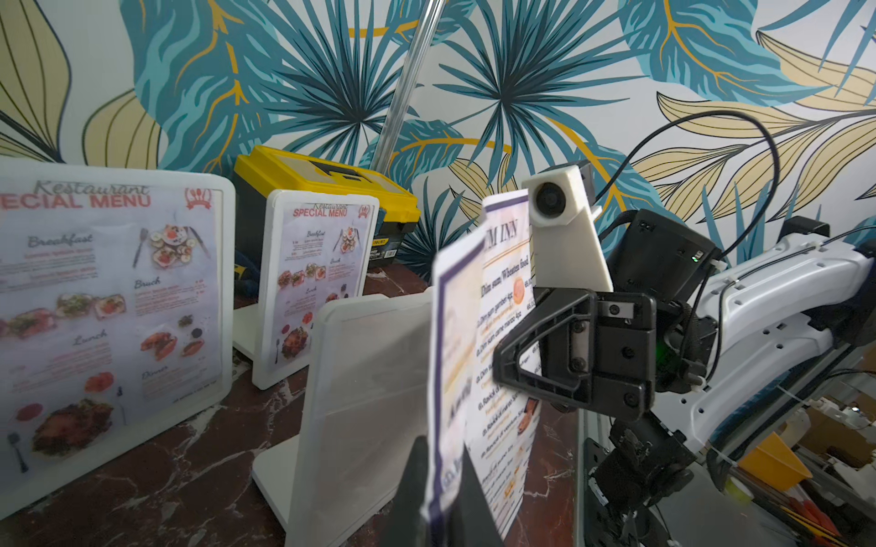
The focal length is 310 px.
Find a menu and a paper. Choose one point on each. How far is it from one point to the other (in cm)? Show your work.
Menu: at (111, 287), depth ~ 22.2 cm
Paper: at (457, 350), depth ~ 7.9 cm
Gap across the image ~ 24.3 cm
Depth gap = 22.2 - 7.9 = 14.3 cm
Total distance = sqrt(gap across the image**2 + depth gap**2) = sqrt(24.3**2 + 14.3**2) = 28.2 cm
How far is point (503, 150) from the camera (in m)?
0.748
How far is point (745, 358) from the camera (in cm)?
37.2
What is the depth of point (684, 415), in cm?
38.5
